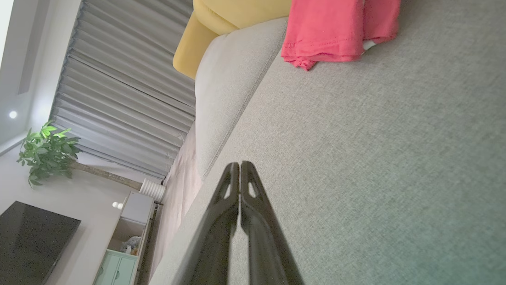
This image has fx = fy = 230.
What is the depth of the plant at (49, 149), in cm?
294.8
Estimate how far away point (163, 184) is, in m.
3.967
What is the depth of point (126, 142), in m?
3.788
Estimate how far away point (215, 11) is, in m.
1.394
